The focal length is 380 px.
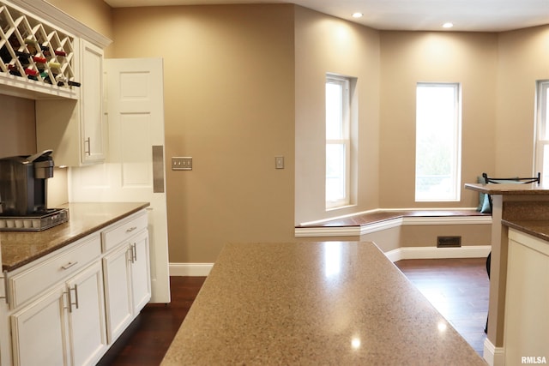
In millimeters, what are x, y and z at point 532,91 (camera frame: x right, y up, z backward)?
(3091, 1101, -4594)

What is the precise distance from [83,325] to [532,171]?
5008 millimetres

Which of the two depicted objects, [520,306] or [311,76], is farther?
[311,76]

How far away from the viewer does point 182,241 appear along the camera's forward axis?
12.8 feet

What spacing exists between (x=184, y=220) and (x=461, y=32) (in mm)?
4014

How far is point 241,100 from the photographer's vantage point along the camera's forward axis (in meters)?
3.80

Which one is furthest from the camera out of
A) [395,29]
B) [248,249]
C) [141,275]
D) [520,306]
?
[395,29]

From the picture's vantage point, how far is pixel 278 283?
1.16 metres

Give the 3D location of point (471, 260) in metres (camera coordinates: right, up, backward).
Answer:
(2.31, -0.91, -4.49)

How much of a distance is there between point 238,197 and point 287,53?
1.51 metres

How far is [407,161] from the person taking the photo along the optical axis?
4781mm

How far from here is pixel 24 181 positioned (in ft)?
6.58

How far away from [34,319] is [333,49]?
12.0 feet

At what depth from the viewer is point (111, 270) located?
7.68 feet

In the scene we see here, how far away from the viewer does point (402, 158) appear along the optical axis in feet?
15.6

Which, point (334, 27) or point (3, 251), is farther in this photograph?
point (334, 27)

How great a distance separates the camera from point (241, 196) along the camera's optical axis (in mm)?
3861

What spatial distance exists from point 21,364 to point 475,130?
5.02 meters

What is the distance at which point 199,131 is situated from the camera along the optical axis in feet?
12.5

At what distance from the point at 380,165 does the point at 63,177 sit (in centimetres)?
346

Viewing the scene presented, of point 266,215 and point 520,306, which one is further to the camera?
point 266,215

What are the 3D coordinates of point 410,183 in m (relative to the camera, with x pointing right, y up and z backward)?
(1.71, 0.00, -4.81)

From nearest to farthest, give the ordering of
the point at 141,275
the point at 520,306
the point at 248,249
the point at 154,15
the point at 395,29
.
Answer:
the point at 248,249
the point at 520,306
the point at 141,275
the point at 154,15
the point at 395,29
